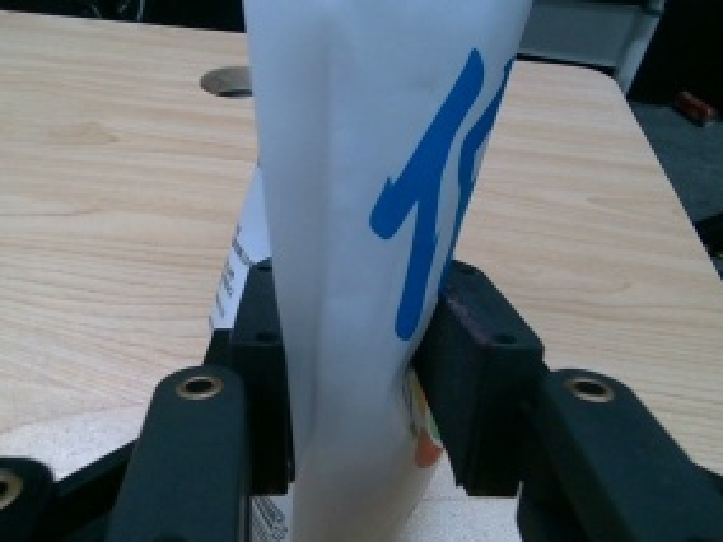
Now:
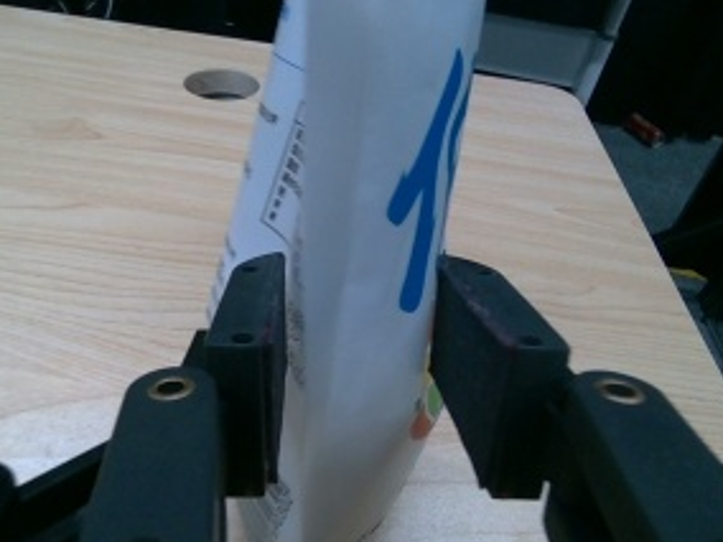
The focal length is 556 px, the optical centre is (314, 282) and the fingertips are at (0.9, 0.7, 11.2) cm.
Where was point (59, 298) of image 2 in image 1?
[68, 307]
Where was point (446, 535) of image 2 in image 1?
out of view
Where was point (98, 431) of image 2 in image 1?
[101, 444]
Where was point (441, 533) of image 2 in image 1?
out of view
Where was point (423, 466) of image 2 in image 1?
[437, 482]
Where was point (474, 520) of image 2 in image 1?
[491, 541]
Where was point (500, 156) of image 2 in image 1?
[528, 145]
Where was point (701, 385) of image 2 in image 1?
out of view
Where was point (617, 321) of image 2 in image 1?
[655, 321]
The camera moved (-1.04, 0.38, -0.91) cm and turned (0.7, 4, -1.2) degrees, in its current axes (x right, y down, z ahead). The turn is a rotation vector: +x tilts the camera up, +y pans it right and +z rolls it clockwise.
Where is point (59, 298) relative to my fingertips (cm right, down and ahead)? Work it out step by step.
Match in image 1: (68, 307)
Lens distortion: small
Without the rotation = (68, 307) rotated by (-0.7, -4, 1.2) degrees = (19, 309)
Shift in x = 19 − 59 = -40 px
Pixels from centre = 19 − 314 = -295 px
Depth = (focal length × move right − pixels from centre × move ahead) ÷ shift = (556 × (-1.04) − (-295) × (-0.91)) ÷ (-40) = (-578.24 − 268.45) ÷ (-40) = -846.69 ÷ (-40) = 21.2 cm
Right of the camera = (x − centre x) × depth ÷ focal length = (59 − 314) × 21.2 ÷ 556 = -9.7 cm
Down from the camera = (y − centre y) × depth ÷ focal length = (298 − 282) × 21.2 ÷ 556 = 0.6 cm
Offset = (right, down, depth) − fingertips = (-9.7, 0.6, 21.2) − (0.9, 0.7, 11.2) = (-10.6, -0.1, 10.0) cm
If I closed now, would that point be between the fingertips? no
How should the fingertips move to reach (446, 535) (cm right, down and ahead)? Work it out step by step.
Match in image 1: out of view, so can't triangulate
Estimated depth ≈ 15.8 cm
Right of the camera = (x − centre x) × depth ÷ focal length = (446 − 314) × 15.8 ÷ 556 = 3.8 cm
Down from the camera = (y − centre y) × depth ÷ focal length = (535 − 282) × 15.8 ÷ 556 = 7.2 cm
Offset = (right, down, depth) − fingertips = (3.8, 7.2, 15.8) − (0.9, 0.7, 11.2) = (2.9, 6.5, 4.6) cm
If I closed now, would that point be between the fingertips? no
